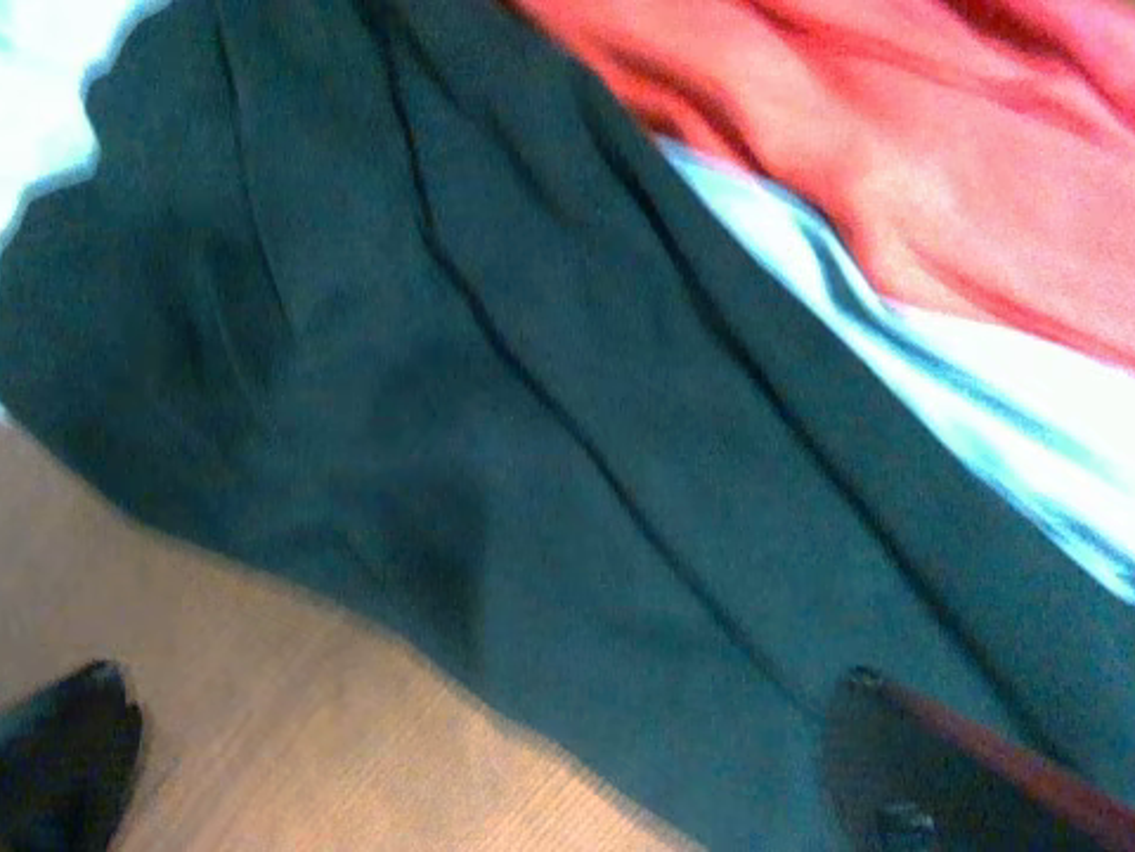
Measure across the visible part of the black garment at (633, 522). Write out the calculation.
Actual size ≈ 13.9 cm
Edge pixels: (520, 720), (771, 283)
Size in the image = √((771 − 520)² + (720 − 283)²) = 504 px
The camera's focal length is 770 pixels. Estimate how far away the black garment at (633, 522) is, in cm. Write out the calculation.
Depth = focal length × actual size / size in the image = 770 × 13.9 / 504 = 21.2 cm
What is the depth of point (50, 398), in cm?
26.0
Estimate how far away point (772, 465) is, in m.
0.189
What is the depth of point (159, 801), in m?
0.280
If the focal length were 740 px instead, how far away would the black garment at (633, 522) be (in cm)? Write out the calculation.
Depth = focal length × actual size / size in the image = 740 × 13.9 / 504 = 20.4 cm
